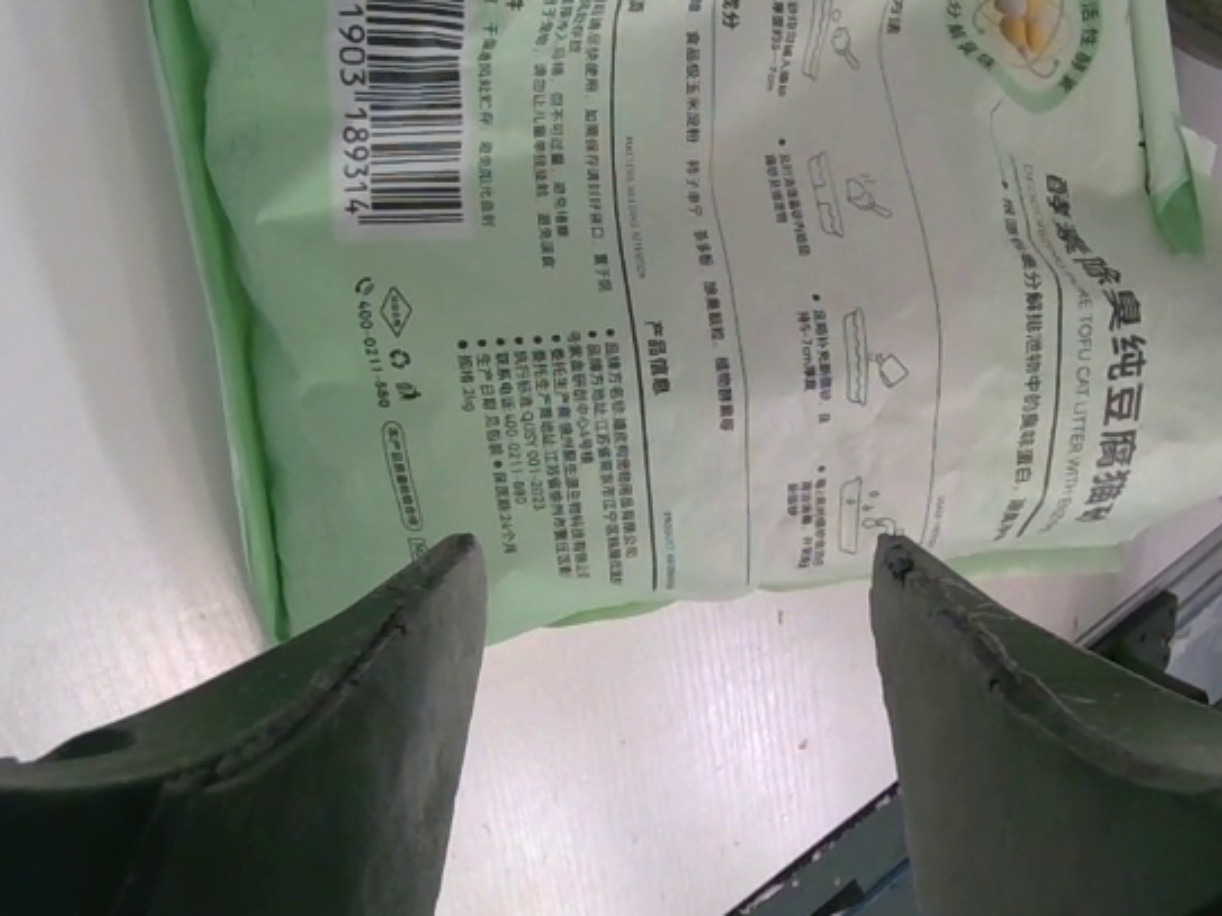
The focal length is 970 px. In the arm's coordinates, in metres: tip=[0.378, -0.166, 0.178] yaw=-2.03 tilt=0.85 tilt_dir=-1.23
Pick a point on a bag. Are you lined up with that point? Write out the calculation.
Bag: at (712, 228)
Where the gripper would land if lowered straight down: (390, 401)
Offset right in the image ≈ 0.082 m
Offset up in the image ≈ 0.037 m
Image right, in the arm's axes = (cos(yaw), sin(yaw)) = (cos(-2.03), sin(-2.03)) = (-0.443, -0.896)
Image up, in the arm's axes = (-sin(yaw), cos(yaw)) = (0.896, -0.443)
Move = offset right × image right + offset up × image up = 0.082 × (-0.443, -0.896) + 0.037 × (0.896, -0.443) = (-0.003, -0.090) m
Target = tip + move = (0.378, -0.166) + (-0.003, -0.090) = (0.375, -0.256) m
Distance to move = √((-0.003)² + (-0.090)²) = 0.090 m
Lined up (within 0.02 m)? 0.090 ≥ 0.02, so no
